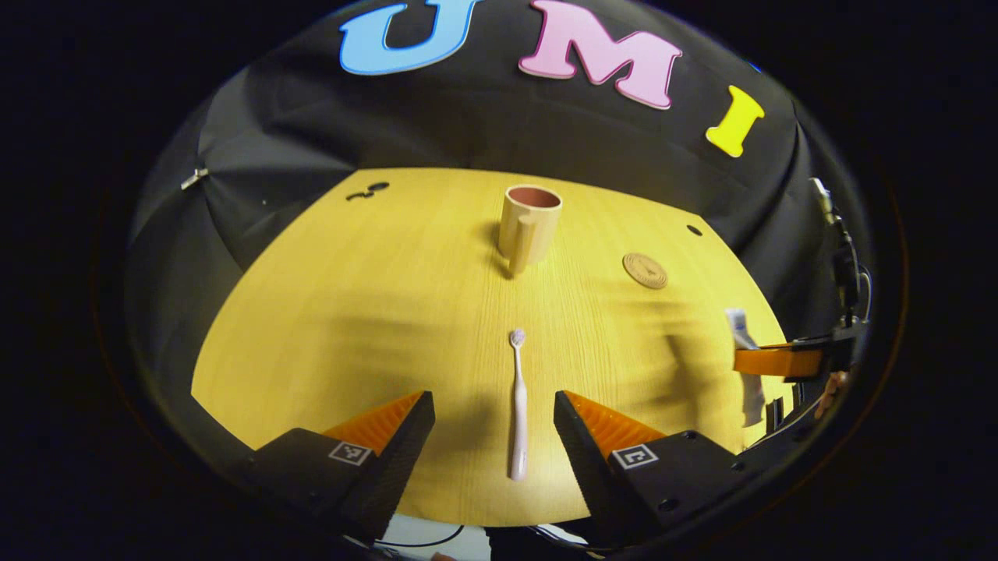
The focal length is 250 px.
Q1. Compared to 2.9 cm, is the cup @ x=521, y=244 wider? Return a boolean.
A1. true

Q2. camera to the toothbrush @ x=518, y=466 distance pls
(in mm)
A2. about 161 mm

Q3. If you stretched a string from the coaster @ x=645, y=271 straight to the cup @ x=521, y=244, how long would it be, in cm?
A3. about 24.6 cm

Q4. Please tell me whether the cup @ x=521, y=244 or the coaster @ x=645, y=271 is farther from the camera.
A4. the coaster

